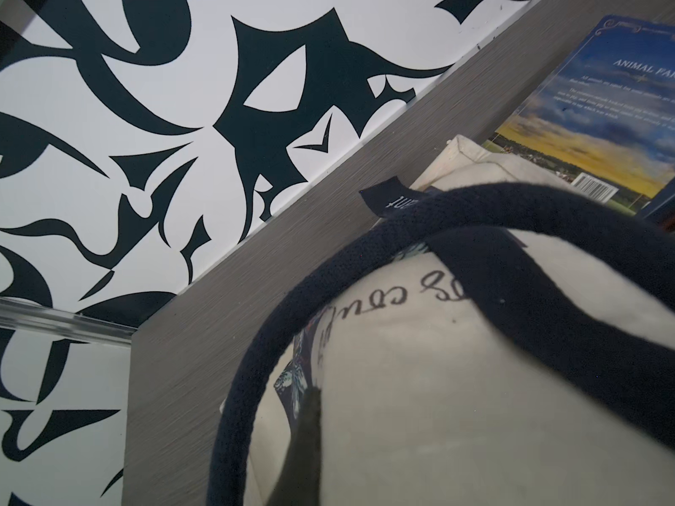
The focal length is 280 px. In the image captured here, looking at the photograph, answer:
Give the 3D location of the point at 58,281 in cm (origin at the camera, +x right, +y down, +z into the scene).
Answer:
(-51.3, 4.8, 48.3)

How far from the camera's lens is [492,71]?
1.418 ft

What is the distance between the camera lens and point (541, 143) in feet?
0.979

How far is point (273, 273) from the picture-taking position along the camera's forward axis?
475 mm

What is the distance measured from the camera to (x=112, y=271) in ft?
1.683

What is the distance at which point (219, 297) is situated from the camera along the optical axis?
1.691 feet

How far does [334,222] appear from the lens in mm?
458

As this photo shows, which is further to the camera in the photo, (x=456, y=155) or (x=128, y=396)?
(x=128, y=396)

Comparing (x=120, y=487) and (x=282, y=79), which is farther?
(x=120, y=487)

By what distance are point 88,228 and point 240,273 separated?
25.5 centimetres

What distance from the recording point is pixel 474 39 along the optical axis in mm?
482

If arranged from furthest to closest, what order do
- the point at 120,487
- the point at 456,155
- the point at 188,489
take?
the point at 120,487
the point at 188,489
the point at 456,155

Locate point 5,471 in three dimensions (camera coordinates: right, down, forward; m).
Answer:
(-0.492, 0.302, 0.394)

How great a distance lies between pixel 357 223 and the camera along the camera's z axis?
0.437m

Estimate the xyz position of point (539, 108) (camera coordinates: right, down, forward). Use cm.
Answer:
(21.5, -14.6, 31.5)

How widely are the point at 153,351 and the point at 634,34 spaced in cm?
80.8

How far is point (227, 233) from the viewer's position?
55.4cm

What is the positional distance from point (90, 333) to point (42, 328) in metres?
0.077

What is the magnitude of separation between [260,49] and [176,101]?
0.445 ft

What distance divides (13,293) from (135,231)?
0.243m

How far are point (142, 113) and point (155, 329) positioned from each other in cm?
40.5

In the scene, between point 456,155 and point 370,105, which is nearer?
point 456,155

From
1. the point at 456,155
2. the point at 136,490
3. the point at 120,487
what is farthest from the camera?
the point at 120,487
